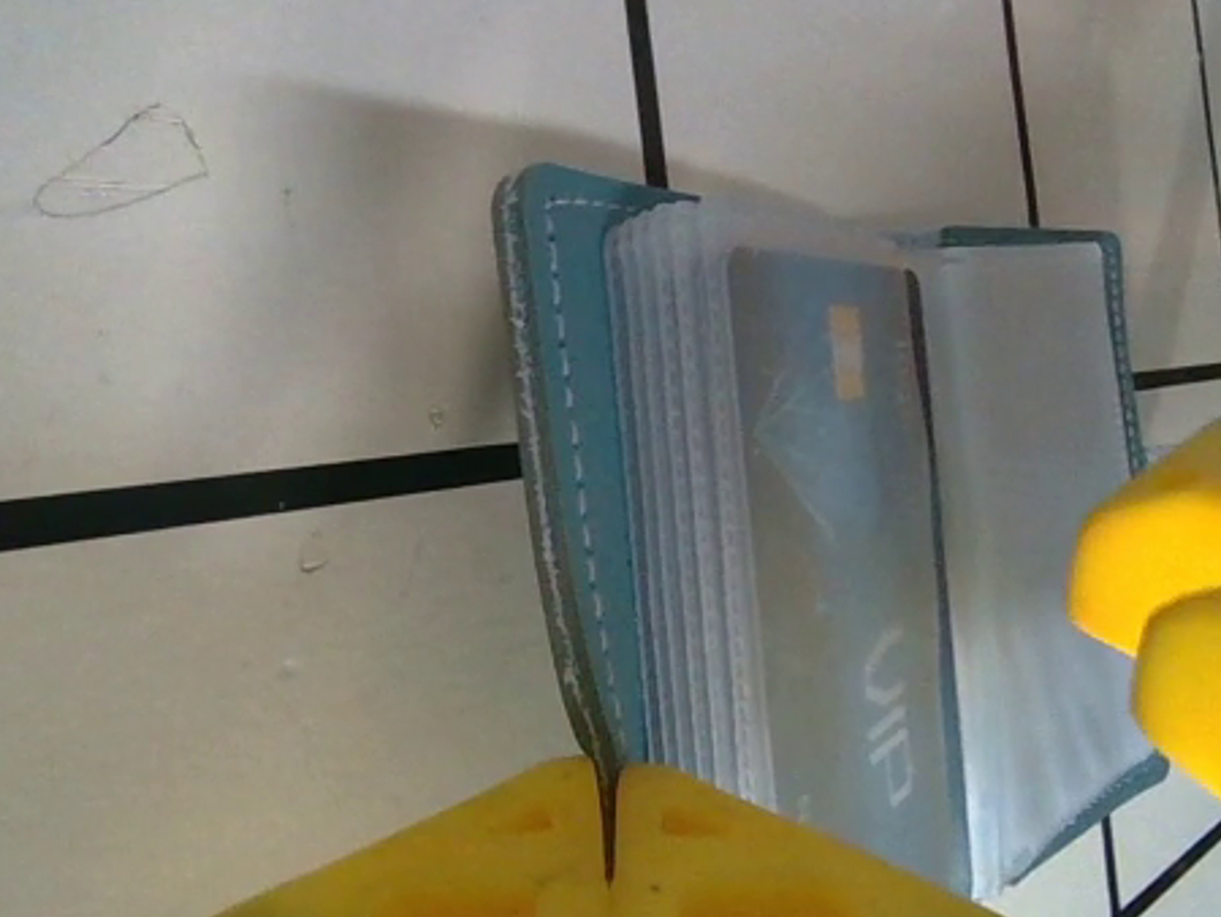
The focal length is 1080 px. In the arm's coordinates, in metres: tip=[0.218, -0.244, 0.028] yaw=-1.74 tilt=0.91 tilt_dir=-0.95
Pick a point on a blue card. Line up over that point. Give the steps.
Blue card: at (845, 533)
Spot straight below the gripper: (461, 790)
Error right in the image ≈ 0.033 m
Error up in the image ≈ 0.026 m
Image right, in the arm's axes = (cos(yaw), sin(yaw)) = (cos(-1.74), sin(-1.74)) = (-0.168, -0.986)
Image up, in the arm's axes = (-sin(yaw), cos(yaw)) = (0.986, -0.168)
Move = error right × image right + error up × image up = 0.033 × (-0.168, -0.986) + 0.026 × (0.986, -0.168) = (0.020, -0.037) m
Target = tip + move = (0.218, -0.244) + (0.020, -0.037) = (0.238, -0.281) m
Length of the move = √(0.020² + (-0.037)²) = 0.042 m
Already lined up (within 0.02 m)? 0.042 ≥ 0.02, so no
